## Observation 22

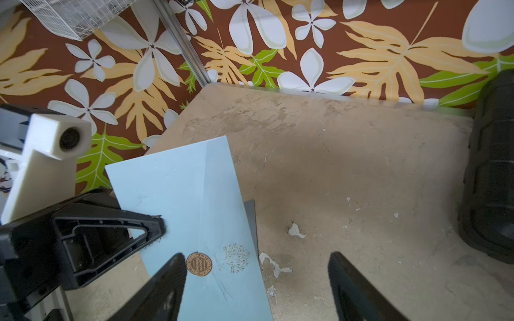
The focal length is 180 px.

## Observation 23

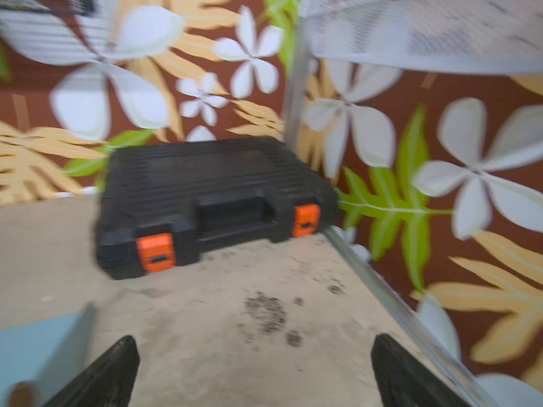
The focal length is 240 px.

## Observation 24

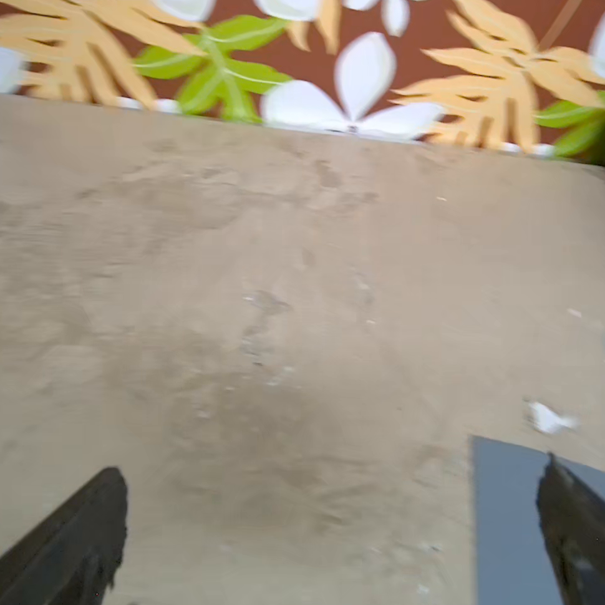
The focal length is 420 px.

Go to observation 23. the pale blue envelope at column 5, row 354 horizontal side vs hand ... left
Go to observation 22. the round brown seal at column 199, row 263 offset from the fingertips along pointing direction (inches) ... 2
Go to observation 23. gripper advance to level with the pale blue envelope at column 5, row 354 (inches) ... 4
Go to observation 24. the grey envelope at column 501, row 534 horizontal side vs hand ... right
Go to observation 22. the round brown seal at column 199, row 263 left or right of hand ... left
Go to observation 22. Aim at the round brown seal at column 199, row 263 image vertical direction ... down
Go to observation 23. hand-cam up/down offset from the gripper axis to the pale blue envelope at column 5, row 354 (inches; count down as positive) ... 6
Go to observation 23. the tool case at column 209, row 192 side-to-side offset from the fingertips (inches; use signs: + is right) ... -3
